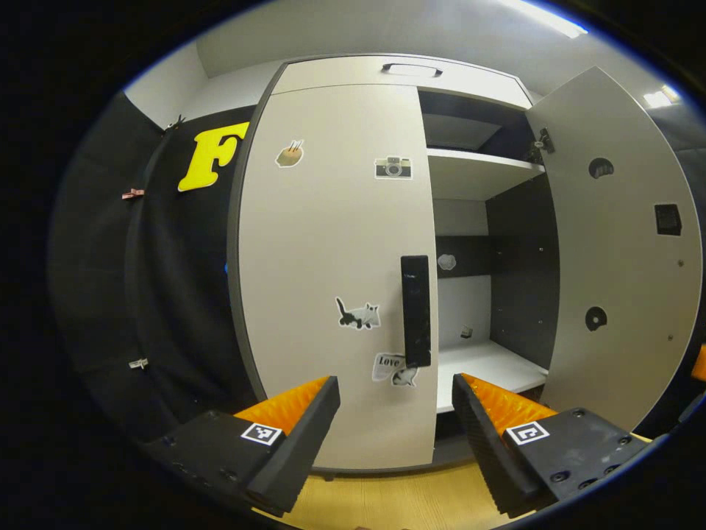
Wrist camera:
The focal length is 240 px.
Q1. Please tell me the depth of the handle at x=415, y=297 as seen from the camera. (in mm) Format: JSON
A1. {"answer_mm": 240}

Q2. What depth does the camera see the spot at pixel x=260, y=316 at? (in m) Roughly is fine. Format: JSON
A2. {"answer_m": 0.28}

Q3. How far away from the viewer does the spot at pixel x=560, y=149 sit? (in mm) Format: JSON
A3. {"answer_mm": 222}

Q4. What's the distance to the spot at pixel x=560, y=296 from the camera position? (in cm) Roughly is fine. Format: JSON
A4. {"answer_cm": 28}

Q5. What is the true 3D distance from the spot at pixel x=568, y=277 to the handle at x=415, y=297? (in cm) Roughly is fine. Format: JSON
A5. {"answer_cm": 27}

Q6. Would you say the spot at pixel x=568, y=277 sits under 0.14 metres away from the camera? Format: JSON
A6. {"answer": false}

